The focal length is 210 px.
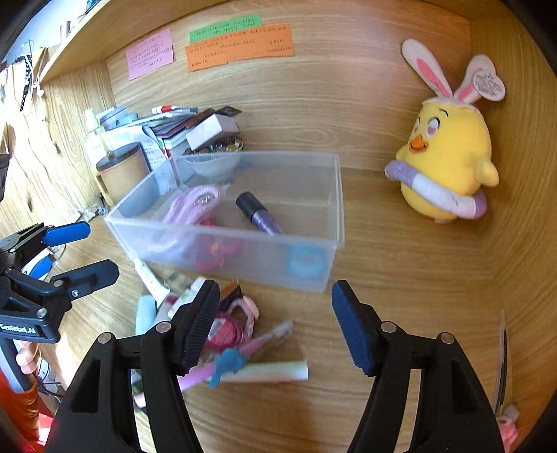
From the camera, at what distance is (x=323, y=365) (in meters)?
0.15

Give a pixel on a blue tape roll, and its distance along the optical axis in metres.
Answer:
[305, 265], 0.174 metres

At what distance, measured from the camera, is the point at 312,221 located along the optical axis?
10.95 inches

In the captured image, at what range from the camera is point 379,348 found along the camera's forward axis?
0.210 feet

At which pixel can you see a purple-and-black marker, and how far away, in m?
[259,214], 0.255 m

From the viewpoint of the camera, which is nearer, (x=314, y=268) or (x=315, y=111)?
(x=314, y=268)

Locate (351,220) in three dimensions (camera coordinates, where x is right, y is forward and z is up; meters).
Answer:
(0.102, 0.274, 0.015)

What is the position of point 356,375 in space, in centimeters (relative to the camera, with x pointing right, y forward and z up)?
(6.6, 13.6, -11.7)

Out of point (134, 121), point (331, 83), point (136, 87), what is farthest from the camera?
point (136, 87)

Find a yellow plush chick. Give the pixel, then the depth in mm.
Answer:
(449, 157), 177 mm

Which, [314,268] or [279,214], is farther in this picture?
[279,214]

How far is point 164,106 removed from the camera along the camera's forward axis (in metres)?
0.36

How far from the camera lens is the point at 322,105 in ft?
1.04

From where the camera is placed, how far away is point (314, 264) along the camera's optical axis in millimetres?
171

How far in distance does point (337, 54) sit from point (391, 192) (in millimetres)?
246

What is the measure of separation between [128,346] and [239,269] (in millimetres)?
143

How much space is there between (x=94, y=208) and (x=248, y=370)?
0.48 metres

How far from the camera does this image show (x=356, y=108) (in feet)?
0.99

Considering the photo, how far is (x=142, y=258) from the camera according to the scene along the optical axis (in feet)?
0.80

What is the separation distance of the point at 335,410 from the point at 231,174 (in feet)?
1.04
